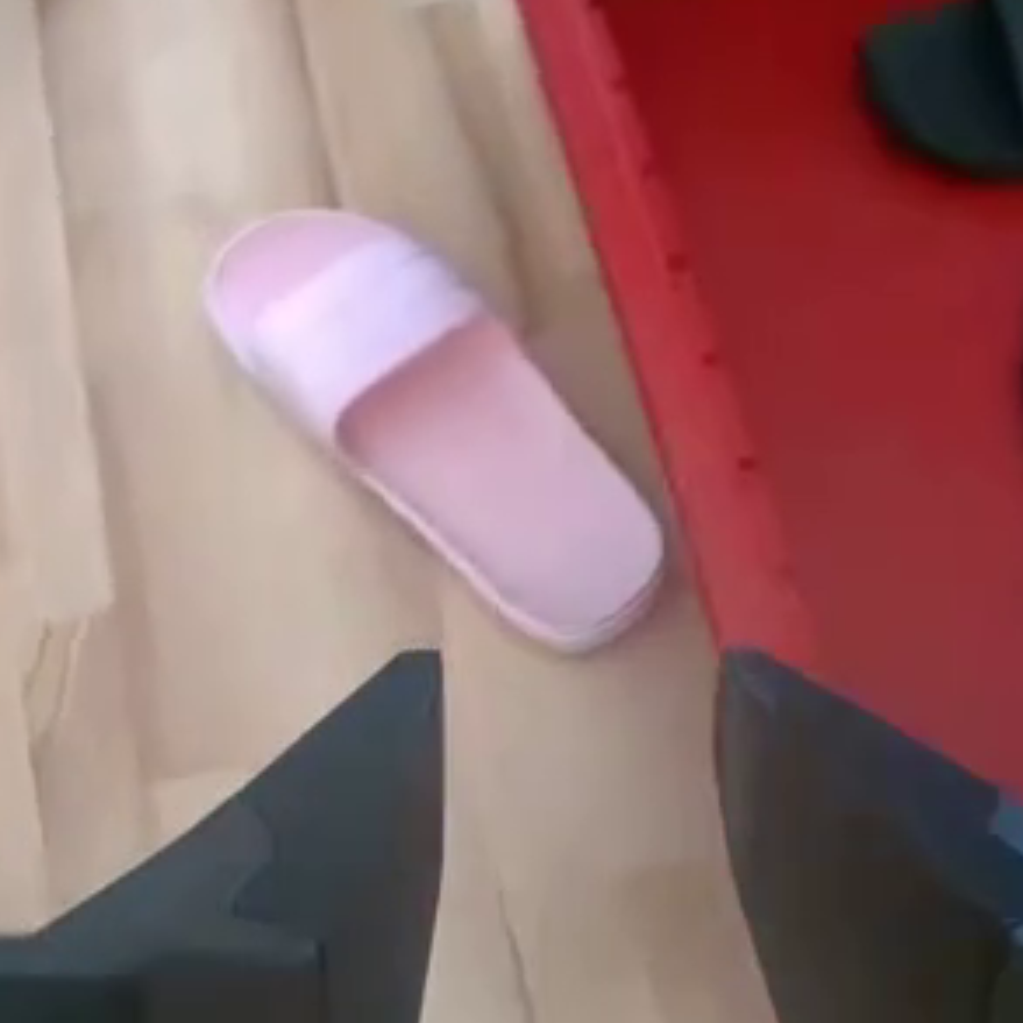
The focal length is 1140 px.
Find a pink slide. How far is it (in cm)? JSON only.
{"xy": [368, 340], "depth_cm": 47.1}
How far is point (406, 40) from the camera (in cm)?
59.1
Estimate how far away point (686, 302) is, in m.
0.317
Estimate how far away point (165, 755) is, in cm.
48.4
